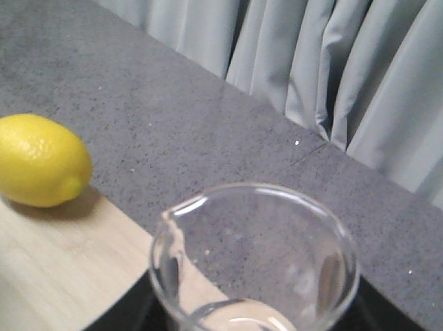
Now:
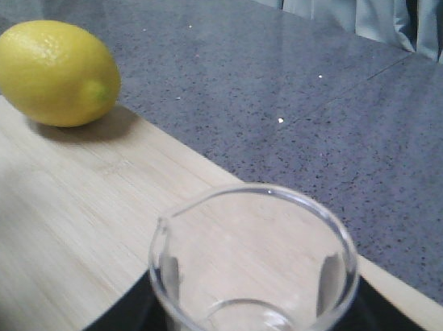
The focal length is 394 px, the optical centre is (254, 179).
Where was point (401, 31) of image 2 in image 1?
[320, 123]
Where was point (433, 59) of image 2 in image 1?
[342, 149]
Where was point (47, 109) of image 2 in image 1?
[29, 196]
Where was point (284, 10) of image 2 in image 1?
[227, 82]
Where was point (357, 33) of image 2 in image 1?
[286, 116]
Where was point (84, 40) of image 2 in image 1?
[69, 142]
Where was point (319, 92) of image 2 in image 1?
[252, 174]
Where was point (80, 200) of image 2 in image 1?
[54, 280]
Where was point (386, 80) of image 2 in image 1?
[305, 167]
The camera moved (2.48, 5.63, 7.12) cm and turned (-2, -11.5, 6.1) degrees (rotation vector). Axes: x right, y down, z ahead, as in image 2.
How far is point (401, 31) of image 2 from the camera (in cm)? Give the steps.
Match in image 1: (320, 123)
Lens distortion: small
Corrected for the turn = (320, 123) rotated by (2, 11.5, -6.1) degrees = (398, 94)
Disparity in y = 94 - 31 = 63 px
Pixels from centre = 94 - 179 = -85 px
Depth = (focal length · move down - pixels from centre · move ahead) / disparity = (394 · 5.63 - (-85) · 7.12) / 63 = (2218.22 - (-605.2)) / 63 = 2823.42 / 63 = 44.8 cm
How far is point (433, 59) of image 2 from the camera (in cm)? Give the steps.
Match in image 1: (342, 149)
Lens distortion: small
Corrected for the turn = (342, 149) rotated by (2, 11.5, -6.1) degrees = (426, 118)
Disparity in y = 118 - 59 = 59 px
Pixels from centre = 118 - 179 = -61 px
Depth = (focal length · move down - pixels from centre · move ahead) / disparity = (394 · 5.63 - (-61) · 7.12) / 59 = (2218.22 - (-434.32)) / 59 = 2652.54 / 59 = 45.0 cm
